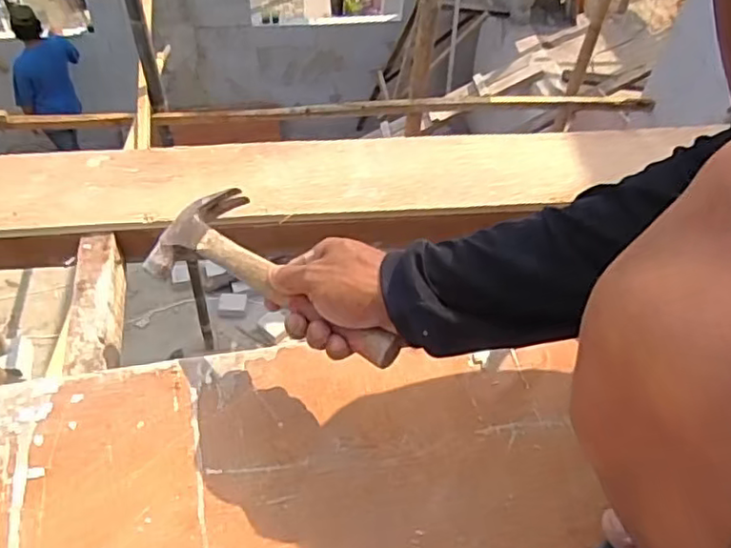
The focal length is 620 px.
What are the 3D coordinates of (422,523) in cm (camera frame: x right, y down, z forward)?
(4.3, 18.9, 47.9)

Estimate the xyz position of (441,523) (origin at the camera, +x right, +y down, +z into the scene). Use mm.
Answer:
(57, 189, 480)

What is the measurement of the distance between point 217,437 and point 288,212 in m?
0.262

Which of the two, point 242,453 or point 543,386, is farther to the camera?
point 543,386

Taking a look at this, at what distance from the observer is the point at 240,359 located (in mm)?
556

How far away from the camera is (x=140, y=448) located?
49.8cm

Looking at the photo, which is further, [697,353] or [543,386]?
[543,386]

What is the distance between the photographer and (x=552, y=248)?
37.3 cm

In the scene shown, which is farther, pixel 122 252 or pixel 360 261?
pixel 122 252

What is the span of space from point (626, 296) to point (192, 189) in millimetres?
588

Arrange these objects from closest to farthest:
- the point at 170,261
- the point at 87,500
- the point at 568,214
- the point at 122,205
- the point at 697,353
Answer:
the point at 697,353 < the point at 568,214 < the point at 87,500 < the point at 170,261 < the point at 122,205

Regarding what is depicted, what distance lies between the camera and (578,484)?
0.510m

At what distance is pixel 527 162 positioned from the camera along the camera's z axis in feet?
2.454

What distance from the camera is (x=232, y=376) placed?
545 mm

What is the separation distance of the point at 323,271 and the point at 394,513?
20.2cm

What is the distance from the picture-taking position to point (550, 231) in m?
0.378

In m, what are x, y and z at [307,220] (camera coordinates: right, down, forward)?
(-0.064, -0.059, 0.676)

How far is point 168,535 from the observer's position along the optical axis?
18.07 inches

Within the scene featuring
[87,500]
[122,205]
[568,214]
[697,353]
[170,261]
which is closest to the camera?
[697,353]

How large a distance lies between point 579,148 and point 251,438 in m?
0.524

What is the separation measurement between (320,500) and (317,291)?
0.177m

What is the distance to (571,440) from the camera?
527 mm

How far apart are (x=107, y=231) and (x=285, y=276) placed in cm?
29.7
